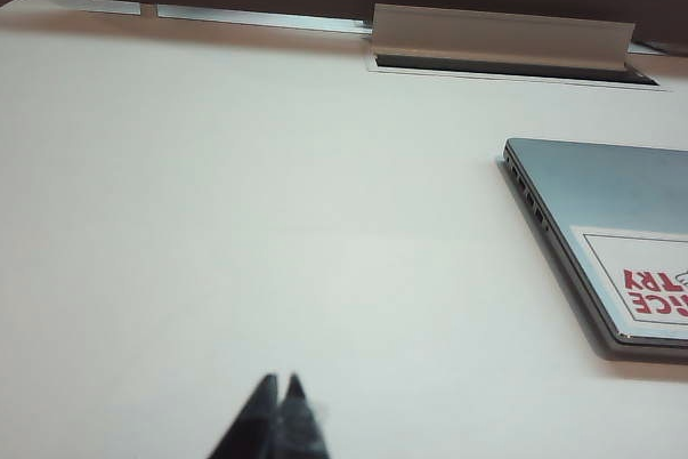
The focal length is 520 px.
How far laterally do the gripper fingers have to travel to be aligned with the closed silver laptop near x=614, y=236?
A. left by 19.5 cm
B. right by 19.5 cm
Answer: B
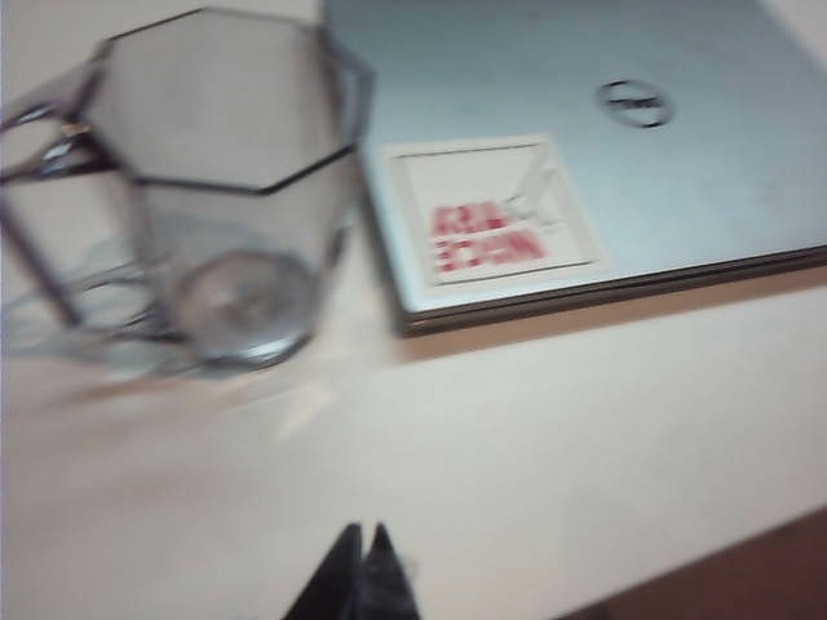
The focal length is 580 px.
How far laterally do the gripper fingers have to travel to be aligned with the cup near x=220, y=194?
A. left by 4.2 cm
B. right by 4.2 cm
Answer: A
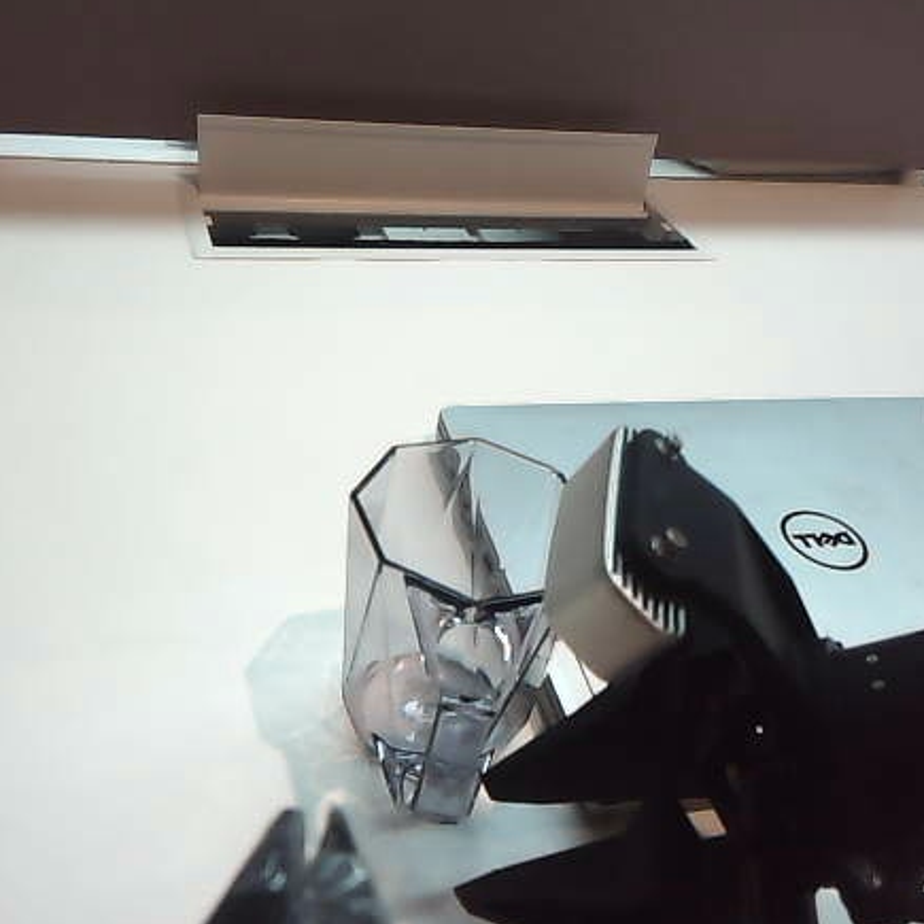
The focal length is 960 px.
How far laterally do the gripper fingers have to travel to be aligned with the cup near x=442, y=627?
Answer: Right by 1.8 cm
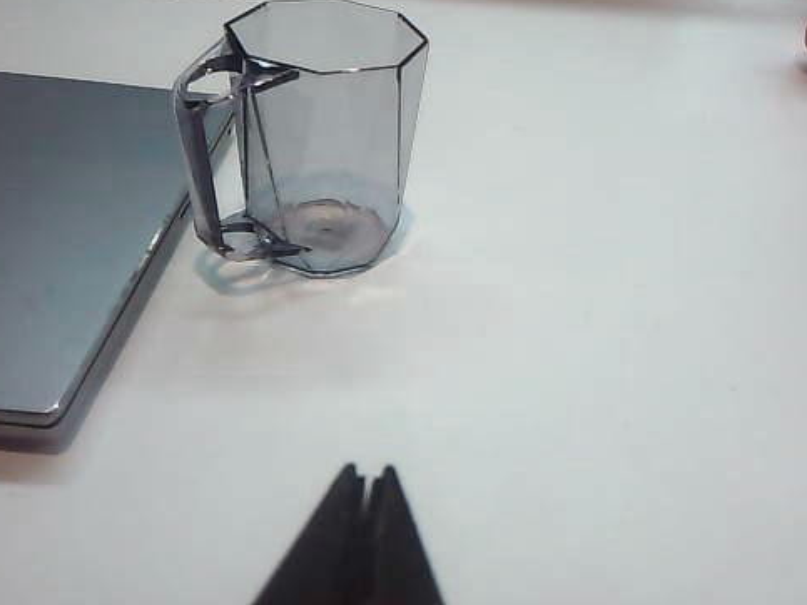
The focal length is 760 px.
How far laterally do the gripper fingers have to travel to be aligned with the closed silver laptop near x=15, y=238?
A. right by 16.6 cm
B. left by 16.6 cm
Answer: B
